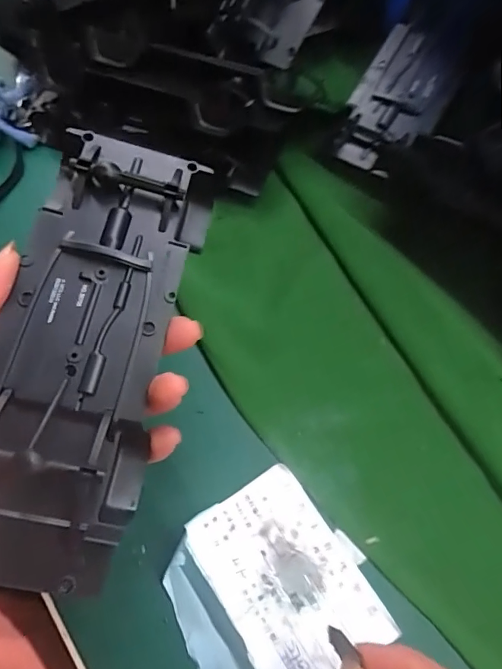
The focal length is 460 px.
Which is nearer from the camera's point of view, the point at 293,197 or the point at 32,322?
the point at 32,322

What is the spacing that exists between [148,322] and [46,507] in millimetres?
84

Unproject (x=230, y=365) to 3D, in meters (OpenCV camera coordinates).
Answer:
(-0.013, 0.019, 0.283)

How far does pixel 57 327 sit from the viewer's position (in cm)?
19.3

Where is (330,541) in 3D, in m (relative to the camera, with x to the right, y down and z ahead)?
(0.042, 0.110, 0.242)

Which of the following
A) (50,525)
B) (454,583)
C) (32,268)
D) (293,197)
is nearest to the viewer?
(50,525)

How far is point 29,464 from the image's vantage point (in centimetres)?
16.3

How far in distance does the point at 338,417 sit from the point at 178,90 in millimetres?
253

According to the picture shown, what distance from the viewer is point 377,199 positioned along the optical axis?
34.4cm

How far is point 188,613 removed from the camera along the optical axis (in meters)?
0.225

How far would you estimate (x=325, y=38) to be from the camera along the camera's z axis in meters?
0.408

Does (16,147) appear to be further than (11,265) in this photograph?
Yes

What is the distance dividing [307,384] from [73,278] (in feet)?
0.490

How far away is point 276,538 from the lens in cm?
24.2

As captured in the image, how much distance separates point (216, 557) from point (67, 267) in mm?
156

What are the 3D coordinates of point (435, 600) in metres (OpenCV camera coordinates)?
(0.093, 0.134, 0.229)

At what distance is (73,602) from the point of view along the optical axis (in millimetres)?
225

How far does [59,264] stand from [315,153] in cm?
24.2

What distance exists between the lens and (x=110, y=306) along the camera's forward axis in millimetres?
198

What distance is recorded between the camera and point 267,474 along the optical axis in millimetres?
253

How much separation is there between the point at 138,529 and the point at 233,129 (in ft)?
0.858

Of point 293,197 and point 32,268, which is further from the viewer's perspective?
point 293,197

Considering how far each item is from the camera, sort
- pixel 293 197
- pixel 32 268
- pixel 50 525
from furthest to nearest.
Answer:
pixel 293 197, pixel 32 268, pixel 50 525
